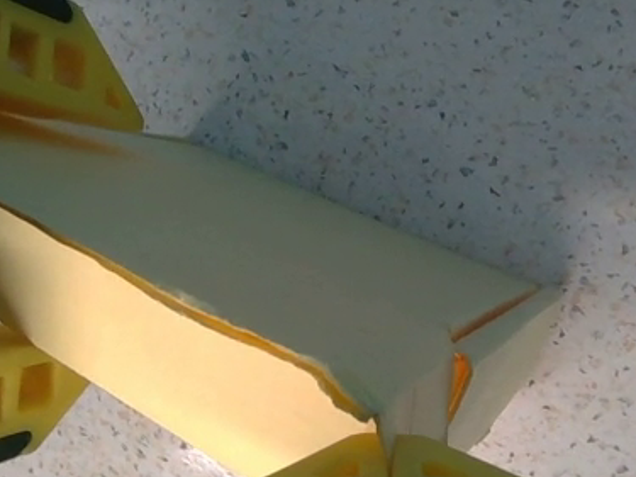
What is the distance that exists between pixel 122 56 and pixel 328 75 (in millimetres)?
94

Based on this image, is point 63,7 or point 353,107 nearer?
point 63,7

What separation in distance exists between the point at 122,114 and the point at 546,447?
164mm

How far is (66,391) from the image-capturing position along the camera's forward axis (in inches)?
6.81

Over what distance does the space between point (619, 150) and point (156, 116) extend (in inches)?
6.97

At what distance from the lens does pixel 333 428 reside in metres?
0.094

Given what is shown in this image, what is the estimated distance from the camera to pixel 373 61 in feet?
0.775

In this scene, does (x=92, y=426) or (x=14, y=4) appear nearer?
(x=14, y=4)

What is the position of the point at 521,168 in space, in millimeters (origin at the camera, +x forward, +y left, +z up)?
(214, -67, 23)

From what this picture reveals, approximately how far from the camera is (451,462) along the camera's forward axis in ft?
0.264

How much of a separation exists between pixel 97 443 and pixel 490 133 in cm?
20.2

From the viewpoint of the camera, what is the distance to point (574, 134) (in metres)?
0.207

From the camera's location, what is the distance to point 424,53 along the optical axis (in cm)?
22.8

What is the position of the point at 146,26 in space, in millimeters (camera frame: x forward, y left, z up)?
(277, 70, 87)

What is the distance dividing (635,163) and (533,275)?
4.8 cm

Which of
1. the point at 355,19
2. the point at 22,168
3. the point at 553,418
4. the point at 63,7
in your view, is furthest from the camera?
the point at 355,19

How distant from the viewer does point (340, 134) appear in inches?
9.50

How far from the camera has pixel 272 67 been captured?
0.253m

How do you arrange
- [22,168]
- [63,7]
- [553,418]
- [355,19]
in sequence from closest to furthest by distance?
[22,168]
[63,7]
[553,418]
[355,19]

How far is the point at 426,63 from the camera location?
228 mm

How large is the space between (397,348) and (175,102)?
0.190 m

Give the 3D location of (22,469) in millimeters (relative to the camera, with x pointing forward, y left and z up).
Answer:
(301, 127, -100)
